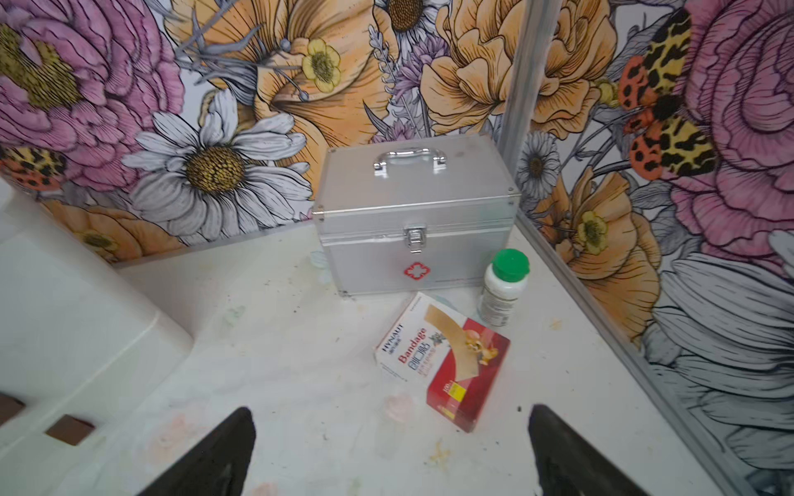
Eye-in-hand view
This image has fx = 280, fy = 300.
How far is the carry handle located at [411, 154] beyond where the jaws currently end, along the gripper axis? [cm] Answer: Approx. 35.0 centimeters.
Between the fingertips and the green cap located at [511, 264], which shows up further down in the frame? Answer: The fingertips.
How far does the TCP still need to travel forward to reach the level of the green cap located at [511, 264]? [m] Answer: Approx. 0.232 meters.
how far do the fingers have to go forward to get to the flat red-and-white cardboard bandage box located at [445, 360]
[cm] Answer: Approx. 18.1 centimeters.
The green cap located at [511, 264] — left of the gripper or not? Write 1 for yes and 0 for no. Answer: 0
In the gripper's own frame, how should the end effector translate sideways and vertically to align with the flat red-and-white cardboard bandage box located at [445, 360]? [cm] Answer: Right 6.3 centimeters and down 15.9 centimeters.
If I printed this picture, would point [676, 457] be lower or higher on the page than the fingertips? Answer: Lower.
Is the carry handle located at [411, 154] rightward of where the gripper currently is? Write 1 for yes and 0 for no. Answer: 1
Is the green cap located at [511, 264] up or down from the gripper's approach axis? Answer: Down.
